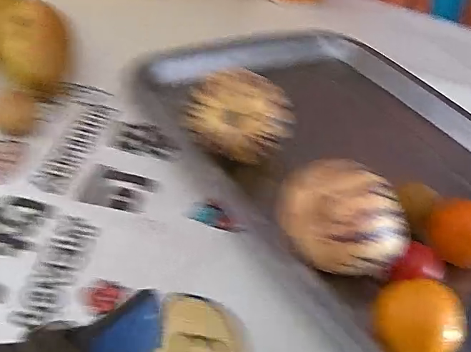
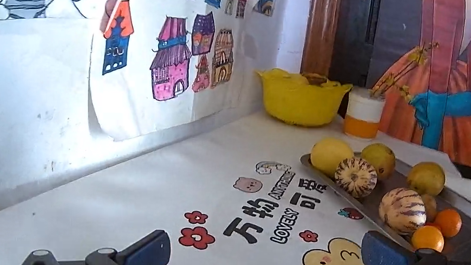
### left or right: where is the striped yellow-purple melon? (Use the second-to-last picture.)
Right.

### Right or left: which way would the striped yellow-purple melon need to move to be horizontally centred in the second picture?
Left.

